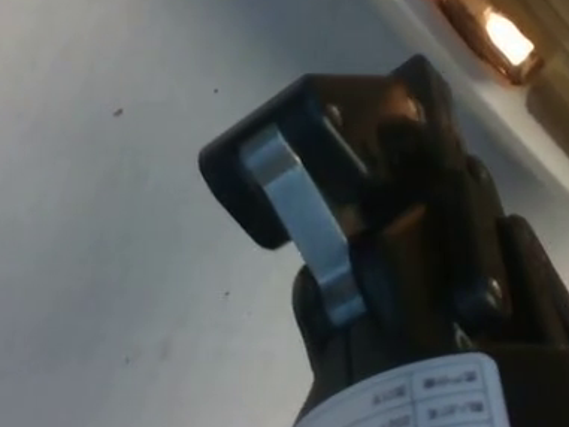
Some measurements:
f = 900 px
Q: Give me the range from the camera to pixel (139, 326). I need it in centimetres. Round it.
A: 40 cm.
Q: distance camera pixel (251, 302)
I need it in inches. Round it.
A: 16 in.
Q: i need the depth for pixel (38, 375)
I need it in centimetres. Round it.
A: 39 cm.
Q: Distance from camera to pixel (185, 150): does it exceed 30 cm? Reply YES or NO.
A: YES.
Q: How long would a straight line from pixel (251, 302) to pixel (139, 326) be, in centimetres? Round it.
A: 5 cm.
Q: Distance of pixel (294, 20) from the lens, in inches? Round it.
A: 15 in.
